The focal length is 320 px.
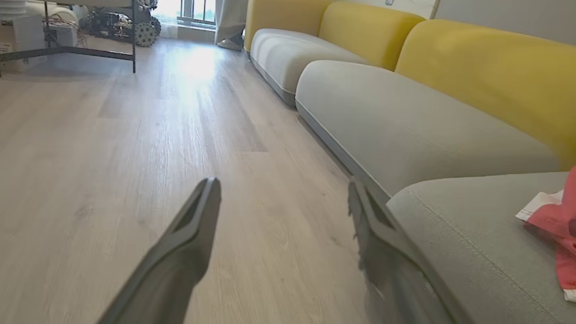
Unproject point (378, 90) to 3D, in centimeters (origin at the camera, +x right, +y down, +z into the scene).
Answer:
(36.5, -29.0, 129.5)

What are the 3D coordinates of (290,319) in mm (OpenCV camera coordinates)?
(5, 346, 724)

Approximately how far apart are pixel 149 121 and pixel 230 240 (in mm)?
858

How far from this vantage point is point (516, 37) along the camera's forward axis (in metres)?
1.284

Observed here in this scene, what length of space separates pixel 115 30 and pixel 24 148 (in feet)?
7.219

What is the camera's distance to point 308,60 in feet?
6.129

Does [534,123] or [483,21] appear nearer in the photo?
[534,123]

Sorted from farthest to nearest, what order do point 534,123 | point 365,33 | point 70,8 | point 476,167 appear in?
point 70,8 → point 365,33 → point 534,123 → point 476,167

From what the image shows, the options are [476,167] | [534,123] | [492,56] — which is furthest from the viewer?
[492,56]

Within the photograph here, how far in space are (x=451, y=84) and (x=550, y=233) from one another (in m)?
1.216

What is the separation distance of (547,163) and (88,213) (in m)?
1.422

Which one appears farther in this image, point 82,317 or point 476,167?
point 476,167

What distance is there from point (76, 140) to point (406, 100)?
1271 millimetres

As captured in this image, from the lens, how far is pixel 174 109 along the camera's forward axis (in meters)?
1.677

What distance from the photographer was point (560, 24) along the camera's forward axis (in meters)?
1.328

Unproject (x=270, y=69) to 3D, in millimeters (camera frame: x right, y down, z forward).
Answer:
(-120, -639, 2209)

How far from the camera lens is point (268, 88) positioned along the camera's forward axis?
7.535 feet

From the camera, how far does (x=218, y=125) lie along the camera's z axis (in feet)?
5.202

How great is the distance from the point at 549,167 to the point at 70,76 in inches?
92.67

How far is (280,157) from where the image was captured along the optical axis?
4.587ft

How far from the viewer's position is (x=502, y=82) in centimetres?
128.1

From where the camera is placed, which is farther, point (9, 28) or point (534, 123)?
point (9, 28)

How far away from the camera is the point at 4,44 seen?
5.464 ft
